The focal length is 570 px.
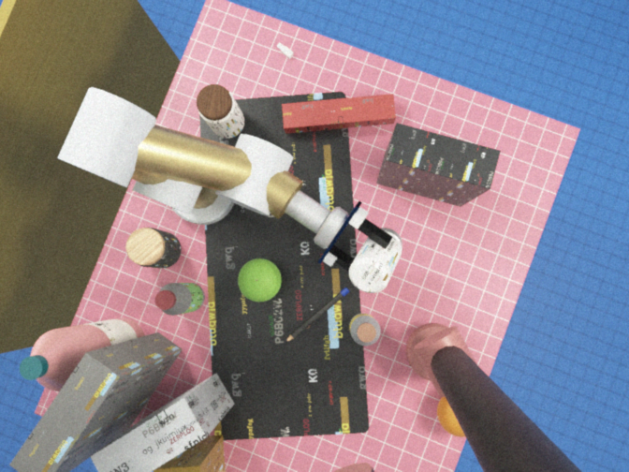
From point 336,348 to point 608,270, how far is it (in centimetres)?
120.8

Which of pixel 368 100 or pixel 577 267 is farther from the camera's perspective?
pixel 577 267

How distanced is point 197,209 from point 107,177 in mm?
301

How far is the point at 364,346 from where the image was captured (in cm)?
101.8

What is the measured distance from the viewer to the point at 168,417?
2.628ft

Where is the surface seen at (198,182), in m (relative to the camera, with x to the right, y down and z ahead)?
(-0.167, -0.078, 0.823)

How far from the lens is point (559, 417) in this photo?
70.51 inches

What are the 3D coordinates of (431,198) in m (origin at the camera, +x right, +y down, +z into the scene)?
(0.209, -0.068, 1.026)

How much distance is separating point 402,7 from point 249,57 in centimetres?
103.7

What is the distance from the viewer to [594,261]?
182.5 cm

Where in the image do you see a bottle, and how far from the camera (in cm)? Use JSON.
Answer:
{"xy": [71, 347], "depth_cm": 78.1}

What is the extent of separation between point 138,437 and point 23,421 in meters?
1.303

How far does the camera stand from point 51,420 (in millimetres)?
728

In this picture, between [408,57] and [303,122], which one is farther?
[408,57]

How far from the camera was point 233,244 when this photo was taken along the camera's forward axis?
1040 mm

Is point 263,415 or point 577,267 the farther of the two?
point 577,267

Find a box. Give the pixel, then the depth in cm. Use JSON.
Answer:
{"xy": [96, 403], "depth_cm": 72.8}

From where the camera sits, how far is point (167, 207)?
3.448 ft

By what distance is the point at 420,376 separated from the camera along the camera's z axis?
3.211 feet
